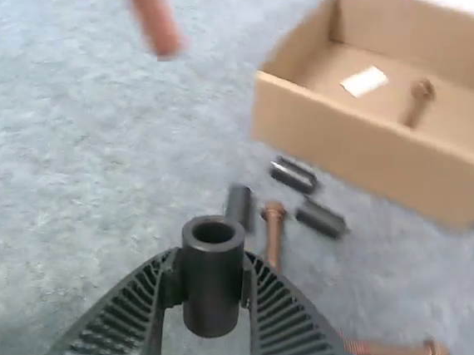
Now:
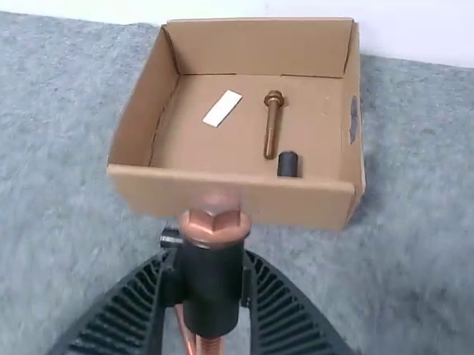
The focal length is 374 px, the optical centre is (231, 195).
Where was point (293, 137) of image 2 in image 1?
[431, 130]
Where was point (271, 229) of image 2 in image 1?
[385, 202]
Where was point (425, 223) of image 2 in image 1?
out of view
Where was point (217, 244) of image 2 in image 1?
moved
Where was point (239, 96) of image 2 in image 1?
[384, 77]
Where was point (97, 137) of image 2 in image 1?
[235, 65]
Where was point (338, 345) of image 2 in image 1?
on the gripper
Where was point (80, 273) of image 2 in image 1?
[185, 168]
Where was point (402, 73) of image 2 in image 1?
out of view
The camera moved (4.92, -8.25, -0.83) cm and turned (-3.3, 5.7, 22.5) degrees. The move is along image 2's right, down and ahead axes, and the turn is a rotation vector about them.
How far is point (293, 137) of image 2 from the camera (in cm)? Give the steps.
Same point in image 1: (431, 130)
Lens distortion: small
With the camera's turn undone = (431, 130) rotated by (3.3, -5.7, -22.5) degrees = (347, 48)
Shift in y = 48 − 137 = -89 px
Pixels from centre = 48 − 195 = -147 px
Depth = (focal length × move down − pixels from centre × move ahead) / shift = (374 × (-8.25) − (-147) × (-0.83)) / (-89) = (-3085.5 − 122.01) / (-89) = -3207.51 / (-89) = 36.0 cm
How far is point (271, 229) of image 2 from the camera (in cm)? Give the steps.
Same point in image 1: (385, 202)
Lens distortion: small
With the camera's turn undone = (385, 202) rotated by (3.3, -5.7, -22.5) degrees = (332, 130)
Shift in y = 130 − 229 = -99 px
Pixels from centre = 130 − 195 = -65 px
Depth = (focal length × move down − pixels from centre × move ahead) / shift = (374 × (-8.25) − (-65) × (-0.83)) / (-99) = (-3085.5 − 53.95) / (-99) = -3139.45 / (-99) = 31.7 cm
